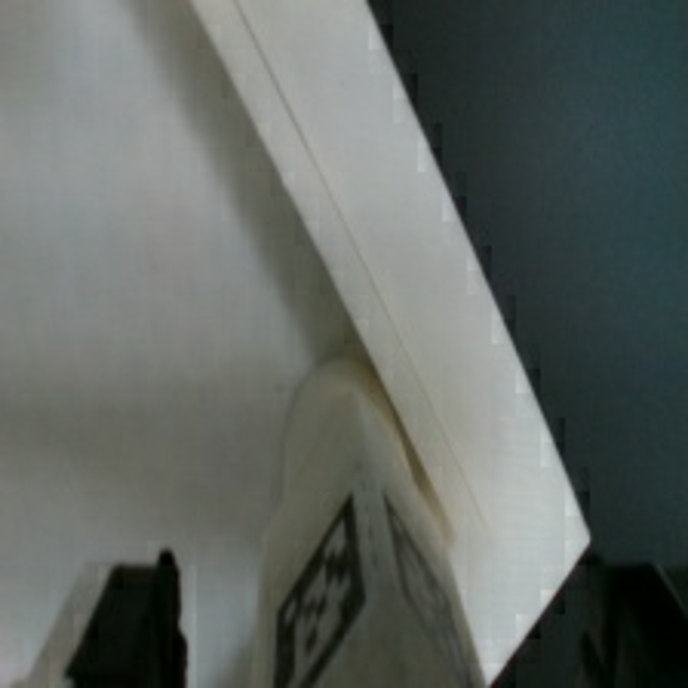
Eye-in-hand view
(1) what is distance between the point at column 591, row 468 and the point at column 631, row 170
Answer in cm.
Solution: roughly 5.3 cm
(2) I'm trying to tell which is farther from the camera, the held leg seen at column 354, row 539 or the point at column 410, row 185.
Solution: the point at column 410, row 185
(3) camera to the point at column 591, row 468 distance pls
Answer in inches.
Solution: roughly 6.1 in
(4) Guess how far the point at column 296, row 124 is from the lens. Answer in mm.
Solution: roughly 101 mm
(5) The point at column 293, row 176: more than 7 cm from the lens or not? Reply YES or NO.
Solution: YES
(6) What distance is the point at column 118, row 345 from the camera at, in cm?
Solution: roughly 13.0 cm
